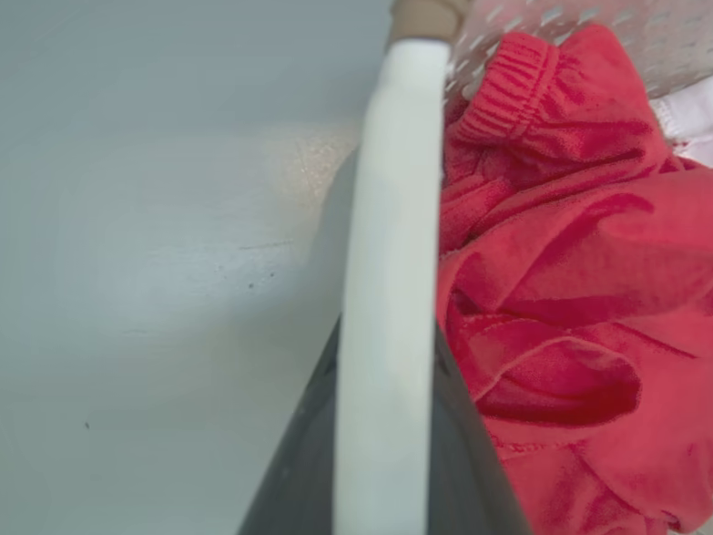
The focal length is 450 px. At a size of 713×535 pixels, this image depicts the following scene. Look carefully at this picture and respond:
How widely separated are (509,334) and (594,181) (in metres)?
0.055

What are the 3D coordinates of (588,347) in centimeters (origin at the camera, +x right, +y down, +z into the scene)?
(6.7, 2.3, 12.2)

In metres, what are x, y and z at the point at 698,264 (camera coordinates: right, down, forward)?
(0.097, -0.001, 0.119)

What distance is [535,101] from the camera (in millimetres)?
129

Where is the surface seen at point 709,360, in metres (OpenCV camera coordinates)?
(0.116, 0.030, 0.135)

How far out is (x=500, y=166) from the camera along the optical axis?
14.8cm

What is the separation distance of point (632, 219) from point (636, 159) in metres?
0.021

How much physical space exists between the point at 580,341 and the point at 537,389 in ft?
0.062

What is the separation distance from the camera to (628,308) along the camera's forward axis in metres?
0.123

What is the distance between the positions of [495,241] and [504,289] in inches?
0.56

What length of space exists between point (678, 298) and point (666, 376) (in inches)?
1.14

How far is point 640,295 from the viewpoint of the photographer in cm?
12.2

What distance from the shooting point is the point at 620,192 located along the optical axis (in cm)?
12.4

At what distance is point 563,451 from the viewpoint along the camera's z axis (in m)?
0.133

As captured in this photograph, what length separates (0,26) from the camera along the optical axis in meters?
0.170

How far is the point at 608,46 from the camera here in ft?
0.446

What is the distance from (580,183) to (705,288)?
0.046 metres

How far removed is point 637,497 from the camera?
131 mm
